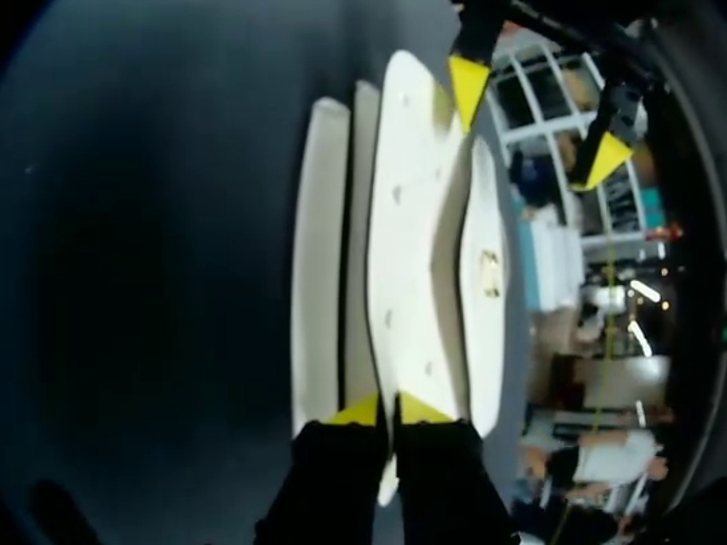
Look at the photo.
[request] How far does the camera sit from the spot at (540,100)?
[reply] 2.43 m.
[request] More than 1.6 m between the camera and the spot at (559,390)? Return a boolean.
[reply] True
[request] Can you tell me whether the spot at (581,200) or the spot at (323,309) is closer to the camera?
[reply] The spot at (323,309), it seems.
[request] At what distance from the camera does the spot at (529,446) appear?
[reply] It's about 2.43 m away.
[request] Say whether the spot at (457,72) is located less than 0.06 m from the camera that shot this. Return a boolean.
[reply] False
